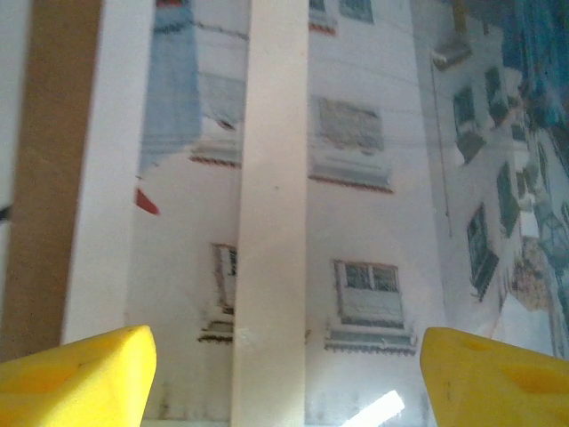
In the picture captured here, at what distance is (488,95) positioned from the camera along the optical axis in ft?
0.57

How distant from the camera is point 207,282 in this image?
4.69 inches

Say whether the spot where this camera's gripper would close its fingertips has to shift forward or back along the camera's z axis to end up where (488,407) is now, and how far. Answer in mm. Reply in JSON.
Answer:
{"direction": "back", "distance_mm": 28}

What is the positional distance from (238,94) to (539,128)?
0.16 meters

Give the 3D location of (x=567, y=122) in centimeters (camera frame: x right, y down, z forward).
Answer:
(15.3, -5.0, 18.7)

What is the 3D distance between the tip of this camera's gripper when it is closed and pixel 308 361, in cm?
3.6

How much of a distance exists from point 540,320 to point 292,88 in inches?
5.91

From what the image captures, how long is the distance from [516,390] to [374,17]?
0.16 m

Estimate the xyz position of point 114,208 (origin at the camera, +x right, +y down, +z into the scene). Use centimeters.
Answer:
(-5.5, -0.2, 11.5)

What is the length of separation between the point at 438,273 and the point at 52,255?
0.14 meters

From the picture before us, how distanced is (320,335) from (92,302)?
0.252 ft

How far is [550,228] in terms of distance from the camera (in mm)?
169

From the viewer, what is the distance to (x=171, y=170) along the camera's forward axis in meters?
0.12

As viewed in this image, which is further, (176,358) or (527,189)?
(527,189)

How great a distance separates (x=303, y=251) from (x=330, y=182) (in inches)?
1.17

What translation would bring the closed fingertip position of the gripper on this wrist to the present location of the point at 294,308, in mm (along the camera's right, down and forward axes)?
(3, -1, 32)

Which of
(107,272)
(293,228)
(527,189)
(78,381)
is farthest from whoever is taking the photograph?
(527,189)

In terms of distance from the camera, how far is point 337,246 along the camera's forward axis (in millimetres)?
135

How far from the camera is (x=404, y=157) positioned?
15.2cm

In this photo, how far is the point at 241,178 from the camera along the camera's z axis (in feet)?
0.42

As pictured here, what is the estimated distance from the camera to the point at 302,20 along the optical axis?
0.494ft

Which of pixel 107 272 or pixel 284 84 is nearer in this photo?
pixel 107 272

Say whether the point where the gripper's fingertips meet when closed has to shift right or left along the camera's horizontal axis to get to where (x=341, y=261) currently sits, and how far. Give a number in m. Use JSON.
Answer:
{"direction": "right", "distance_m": 0.021}

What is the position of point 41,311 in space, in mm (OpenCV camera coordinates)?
(-72, 29, 104)

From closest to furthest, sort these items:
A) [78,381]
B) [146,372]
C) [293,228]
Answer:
[78,381] → [146,372] → [293,228]

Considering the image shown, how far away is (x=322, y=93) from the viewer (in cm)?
14.6

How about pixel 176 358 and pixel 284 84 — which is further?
pixel 284 84
